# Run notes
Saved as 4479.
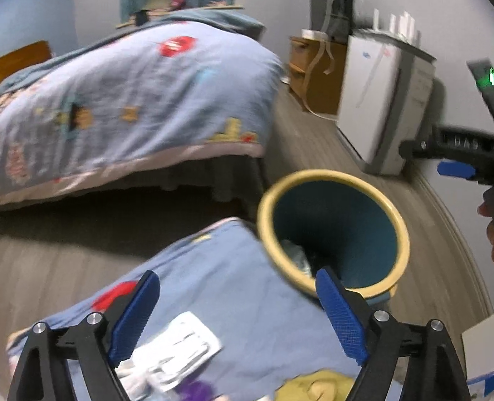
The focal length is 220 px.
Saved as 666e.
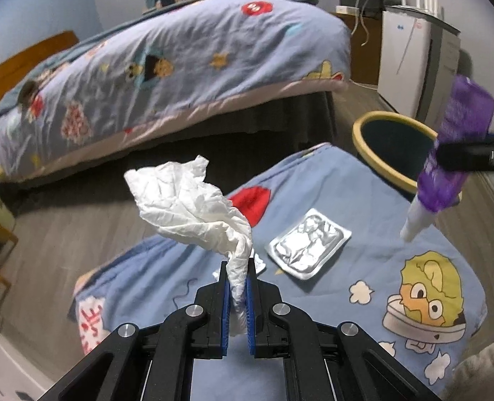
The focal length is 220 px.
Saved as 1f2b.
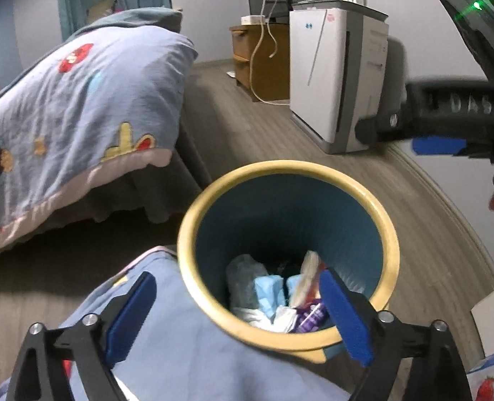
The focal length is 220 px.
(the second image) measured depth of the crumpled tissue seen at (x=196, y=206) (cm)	12.0
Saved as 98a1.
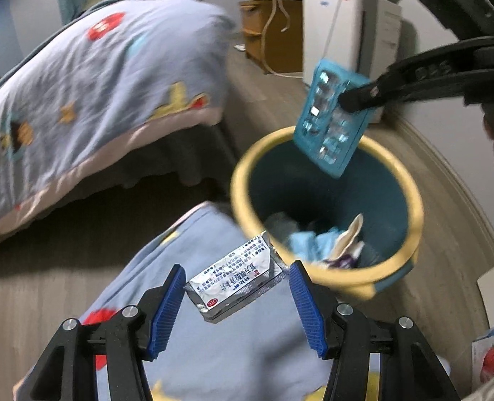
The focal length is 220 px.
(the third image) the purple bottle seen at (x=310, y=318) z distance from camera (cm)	31.8
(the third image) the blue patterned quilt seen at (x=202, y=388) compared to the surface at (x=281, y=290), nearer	blue patterned quilt seen at (x=202, y=388)
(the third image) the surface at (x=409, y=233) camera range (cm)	53.4
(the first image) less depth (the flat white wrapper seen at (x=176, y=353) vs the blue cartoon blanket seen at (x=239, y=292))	flat white wrapper
